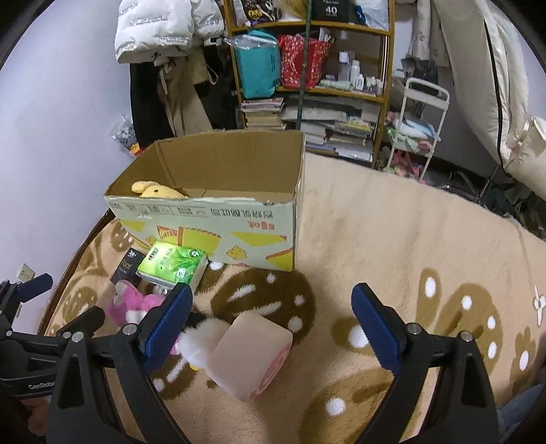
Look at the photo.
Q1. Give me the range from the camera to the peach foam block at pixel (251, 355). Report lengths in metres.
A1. Somewhere near 0.15 m.

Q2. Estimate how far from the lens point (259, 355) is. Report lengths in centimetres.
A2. Looks like 15 cm.

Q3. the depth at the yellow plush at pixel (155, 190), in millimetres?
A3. It's roughly 264 mm from the lens.

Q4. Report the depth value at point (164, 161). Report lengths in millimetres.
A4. 317 mm, roughly.

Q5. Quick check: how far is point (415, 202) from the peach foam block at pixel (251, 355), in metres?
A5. My estimate is 0.35 m.

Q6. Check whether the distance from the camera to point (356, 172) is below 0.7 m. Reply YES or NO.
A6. YES

